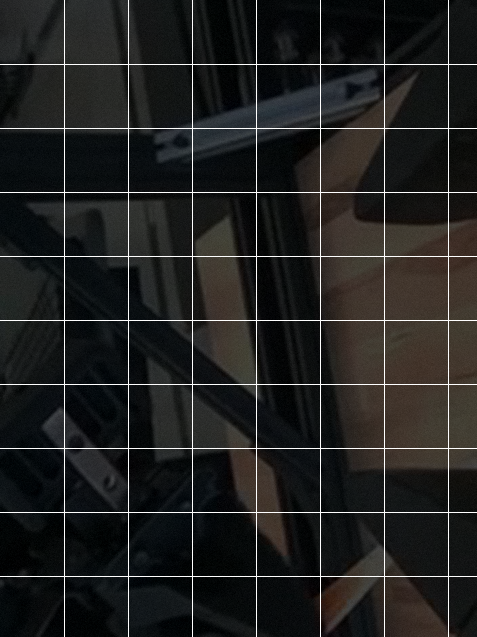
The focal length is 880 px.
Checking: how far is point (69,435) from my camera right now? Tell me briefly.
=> Estimated at 284 mm.
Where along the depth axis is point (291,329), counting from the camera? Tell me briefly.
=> Close to 691 mm.
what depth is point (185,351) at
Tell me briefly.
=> It's about 621 mm away.
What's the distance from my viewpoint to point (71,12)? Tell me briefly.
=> Maybe 3644 mm.
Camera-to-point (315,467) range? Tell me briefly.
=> Somewhere near 645 mm.
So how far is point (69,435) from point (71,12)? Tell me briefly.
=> Best guess: 3634 mm.
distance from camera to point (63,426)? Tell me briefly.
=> Around 283 mm.
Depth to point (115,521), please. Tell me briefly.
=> About 294 mm from the camera.
